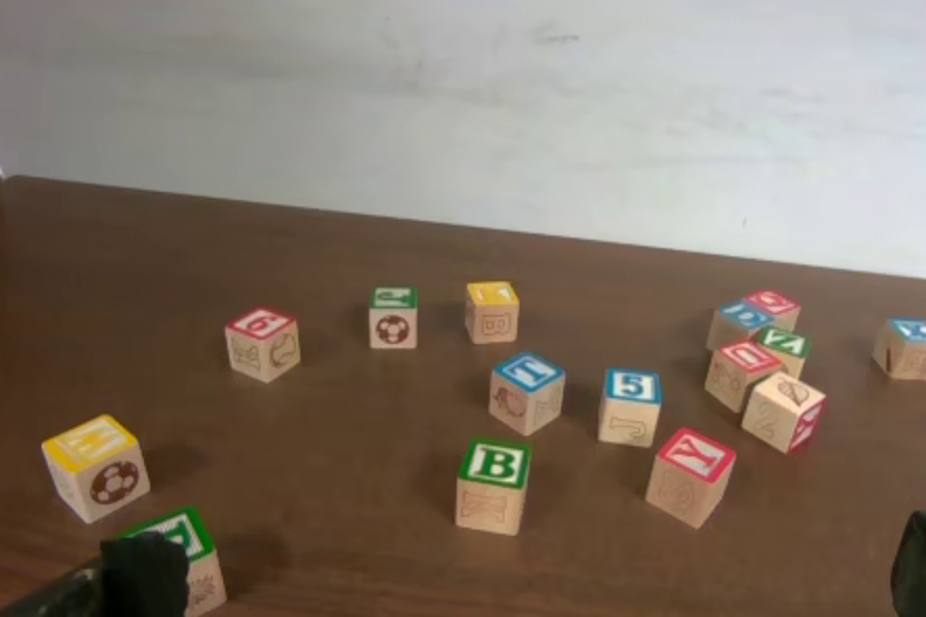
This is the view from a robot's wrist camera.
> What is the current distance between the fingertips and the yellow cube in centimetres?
around 27.6 centimeters
